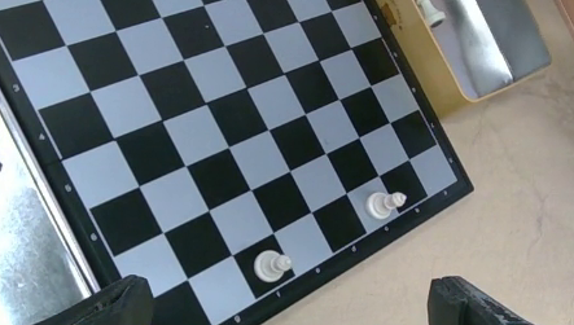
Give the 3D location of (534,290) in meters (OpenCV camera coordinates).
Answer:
(0.211, 0.109, 0.455)

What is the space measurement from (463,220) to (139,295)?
1.170ft

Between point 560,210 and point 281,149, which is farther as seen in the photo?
point 560,210

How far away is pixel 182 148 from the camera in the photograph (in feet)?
1.173

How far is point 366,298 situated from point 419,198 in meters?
0.085

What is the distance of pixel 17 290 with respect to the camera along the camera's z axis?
0.315 metres

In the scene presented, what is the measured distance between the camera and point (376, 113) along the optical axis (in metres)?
0.421

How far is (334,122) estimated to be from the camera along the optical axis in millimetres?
404

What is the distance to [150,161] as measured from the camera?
13.72 inches

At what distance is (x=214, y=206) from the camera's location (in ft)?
1.165

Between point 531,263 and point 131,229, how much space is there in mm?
331

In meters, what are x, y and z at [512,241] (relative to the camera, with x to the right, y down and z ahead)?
(0.193, 0.067, 0.459)

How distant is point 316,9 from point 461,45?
0.147 metres

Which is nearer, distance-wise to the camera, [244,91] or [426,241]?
[244,91]

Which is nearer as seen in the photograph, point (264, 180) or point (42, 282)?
point (42, 282)

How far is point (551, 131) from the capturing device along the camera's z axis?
0.511 meters

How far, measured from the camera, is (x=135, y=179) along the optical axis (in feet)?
1.122

